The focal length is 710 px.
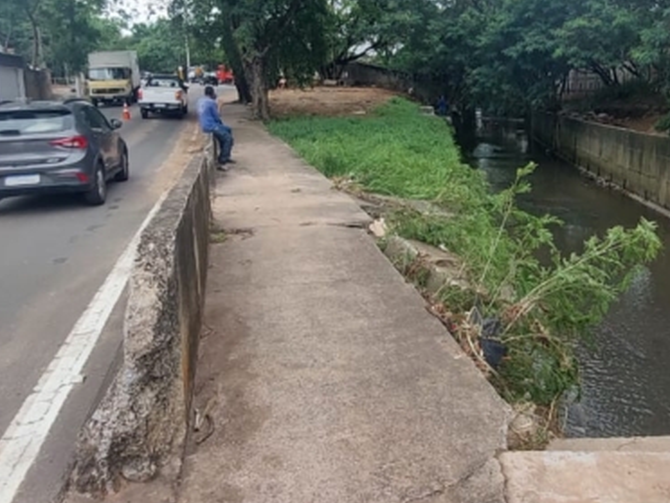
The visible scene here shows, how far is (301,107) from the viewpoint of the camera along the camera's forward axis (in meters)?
33.1

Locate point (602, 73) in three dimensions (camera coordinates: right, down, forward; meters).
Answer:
(10.77, -7.17, 27.98)

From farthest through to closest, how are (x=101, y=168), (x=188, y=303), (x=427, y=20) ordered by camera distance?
(x=427, y=20) → (x=101, y=168) → (x=188, y=303)

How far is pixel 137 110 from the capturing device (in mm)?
35280

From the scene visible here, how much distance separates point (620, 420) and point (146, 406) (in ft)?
18.8

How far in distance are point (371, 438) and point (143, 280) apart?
1.34 meters

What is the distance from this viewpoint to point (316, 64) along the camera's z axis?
31.5m

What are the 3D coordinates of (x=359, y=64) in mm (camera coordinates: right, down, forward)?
(2115, -15824, 59918)

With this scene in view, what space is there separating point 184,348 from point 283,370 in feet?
2.15

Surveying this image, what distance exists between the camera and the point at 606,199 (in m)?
19.8

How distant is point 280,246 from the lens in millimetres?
7281

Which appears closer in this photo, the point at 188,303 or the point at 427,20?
the point at 188,303

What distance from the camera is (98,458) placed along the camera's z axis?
311 cm

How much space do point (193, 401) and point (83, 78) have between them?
165 ft

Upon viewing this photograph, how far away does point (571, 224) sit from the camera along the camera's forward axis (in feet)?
54.0

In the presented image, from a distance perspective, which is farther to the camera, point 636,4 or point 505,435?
point 636,4

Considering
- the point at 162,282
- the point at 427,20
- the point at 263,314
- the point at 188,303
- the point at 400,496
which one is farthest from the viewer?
the point at 427,20

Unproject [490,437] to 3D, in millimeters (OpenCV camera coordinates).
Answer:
(729, 864, 3306)

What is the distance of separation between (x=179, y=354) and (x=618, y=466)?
2.06 metres

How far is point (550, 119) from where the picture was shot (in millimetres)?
31098

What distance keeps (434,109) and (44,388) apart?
38.4 m

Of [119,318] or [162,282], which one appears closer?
[162,282]

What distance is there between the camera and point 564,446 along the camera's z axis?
3382 millimetres
